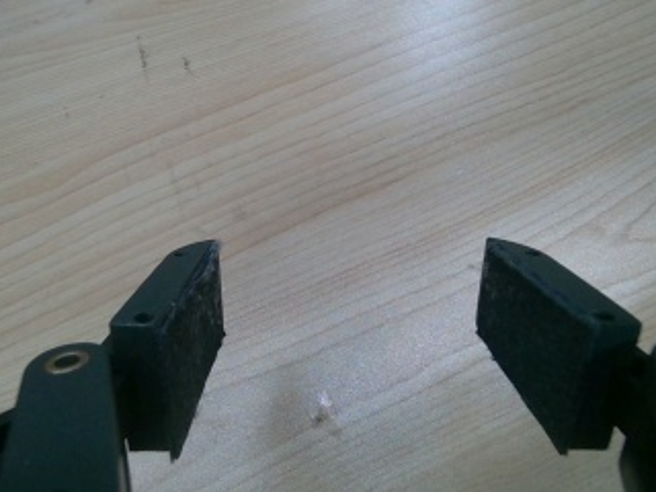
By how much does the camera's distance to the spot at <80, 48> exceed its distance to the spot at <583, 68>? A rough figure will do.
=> 0.04 meters
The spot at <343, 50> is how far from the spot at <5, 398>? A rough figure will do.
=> 0.20 meters
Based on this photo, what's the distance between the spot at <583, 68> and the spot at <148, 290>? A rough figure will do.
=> 0.20 meters
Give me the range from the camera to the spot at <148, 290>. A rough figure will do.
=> 0.08 meters
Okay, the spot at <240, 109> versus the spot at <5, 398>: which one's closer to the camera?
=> The spot at <5, 398>
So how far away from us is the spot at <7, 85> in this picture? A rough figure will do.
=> 0.23 meters
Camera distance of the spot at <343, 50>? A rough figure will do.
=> 0.22 meters
